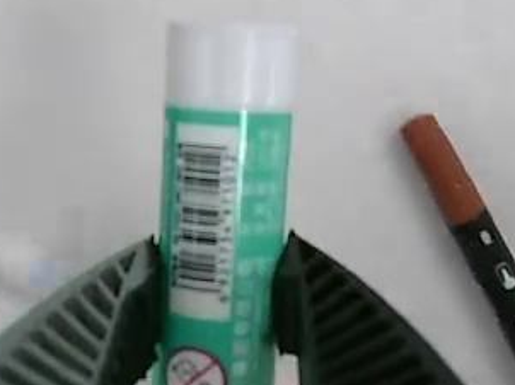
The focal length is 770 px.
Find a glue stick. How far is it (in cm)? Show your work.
Position in the image: (229, 166)
Endpoints: (166, 276), (270, 281)
Size in pixels = √((270 − 166)² + (281 − 276)²) = 104 px
Real size ≈ 1.7 cm
Depth = focal length × real size ÷ size in pixels = 770 × 1.7 ÷ 104 = 12.6 cm
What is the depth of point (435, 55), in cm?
18.5
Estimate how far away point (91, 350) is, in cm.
10.2
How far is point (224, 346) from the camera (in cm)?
12.5
